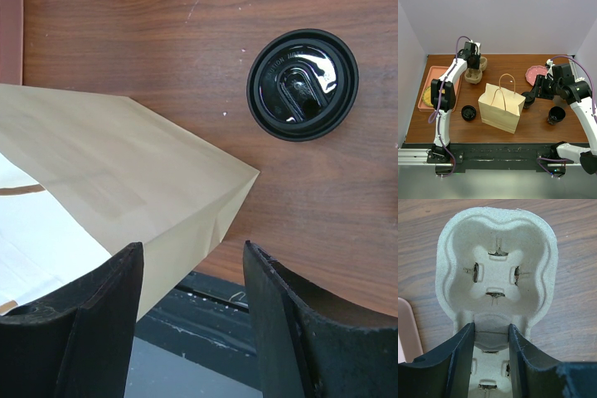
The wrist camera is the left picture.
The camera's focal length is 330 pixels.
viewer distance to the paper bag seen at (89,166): 8.5 inches
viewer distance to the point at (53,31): 19.1 inches
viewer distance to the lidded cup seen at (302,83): 10.2 inches
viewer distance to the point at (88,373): 2.8 inches
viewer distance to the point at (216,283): 18.0 inches
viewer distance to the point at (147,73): 17.1 inches
